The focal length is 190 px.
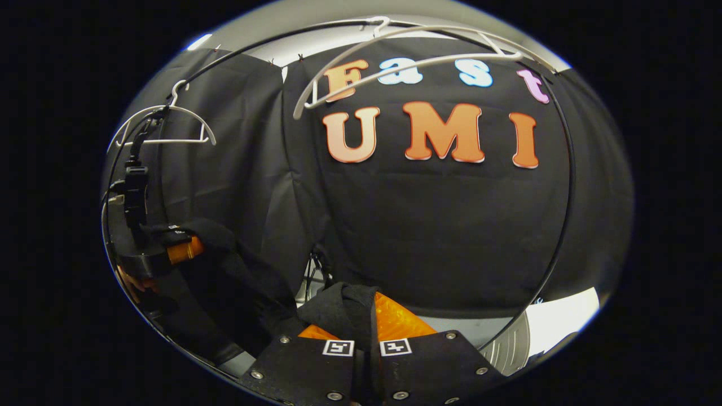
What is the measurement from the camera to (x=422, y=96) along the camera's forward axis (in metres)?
0.729

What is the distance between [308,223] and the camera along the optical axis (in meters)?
1.065

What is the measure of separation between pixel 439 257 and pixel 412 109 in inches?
33.75

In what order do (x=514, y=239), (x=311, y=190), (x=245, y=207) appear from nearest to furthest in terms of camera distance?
(x=514, y=239) → (x=245, y=207) → (x=311, y=190)

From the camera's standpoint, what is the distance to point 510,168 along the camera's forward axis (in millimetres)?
613

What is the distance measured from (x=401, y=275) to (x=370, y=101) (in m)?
1.104

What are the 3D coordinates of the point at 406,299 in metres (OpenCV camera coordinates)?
(0.261, 0.618, 0.922)

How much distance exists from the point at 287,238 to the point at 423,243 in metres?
0.753

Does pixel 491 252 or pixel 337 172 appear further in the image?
pixel 337 172

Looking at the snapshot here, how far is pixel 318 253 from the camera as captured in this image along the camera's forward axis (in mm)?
965

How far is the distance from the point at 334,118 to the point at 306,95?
75.3 centimetres

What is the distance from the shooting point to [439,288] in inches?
32.73

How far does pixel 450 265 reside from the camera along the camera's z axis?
2.604 ft

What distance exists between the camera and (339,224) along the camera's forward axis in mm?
1031

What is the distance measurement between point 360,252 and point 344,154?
2.060 ft

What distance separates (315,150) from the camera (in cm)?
104.1

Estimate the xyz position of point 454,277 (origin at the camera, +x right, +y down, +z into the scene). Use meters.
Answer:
(0.481, 0.418, 0.791)

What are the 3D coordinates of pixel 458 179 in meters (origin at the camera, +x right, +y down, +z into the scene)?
(0.442, -0.144, 0.736)

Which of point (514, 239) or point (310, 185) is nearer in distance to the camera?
point (514, 239)

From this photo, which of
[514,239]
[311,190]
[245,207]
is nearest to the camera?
[514,239]

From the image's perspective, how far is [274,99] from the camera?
0.855m

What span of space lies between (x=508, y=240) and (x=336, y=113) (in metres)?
1.213
